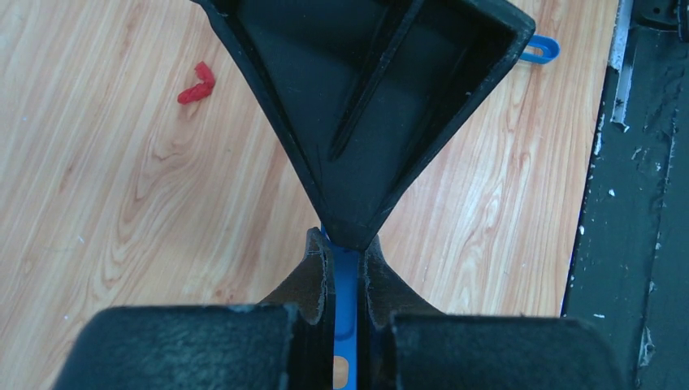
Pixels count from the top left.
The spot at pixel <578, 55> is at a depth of 32.6 cm.
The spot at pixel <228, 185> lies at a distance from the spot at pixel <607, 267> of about 33.1 cm.
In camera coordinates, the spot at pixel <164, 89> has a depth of 31.9 cm.
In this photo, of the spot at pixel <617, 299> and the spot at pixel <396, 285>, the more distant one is the spot at pixel <617, 299>.
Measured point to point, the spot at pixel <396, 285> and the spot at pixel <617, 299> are 29.6 cm apart.
